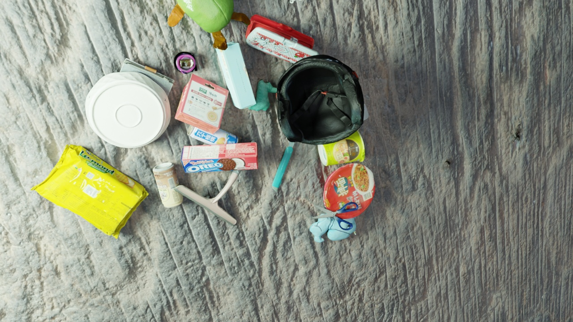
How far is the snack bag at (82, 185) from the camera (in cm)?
106.9
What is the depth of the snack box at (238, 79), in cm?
111.9
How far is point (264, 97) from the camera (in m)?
1.173
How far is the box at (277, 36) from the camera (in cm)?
113.2
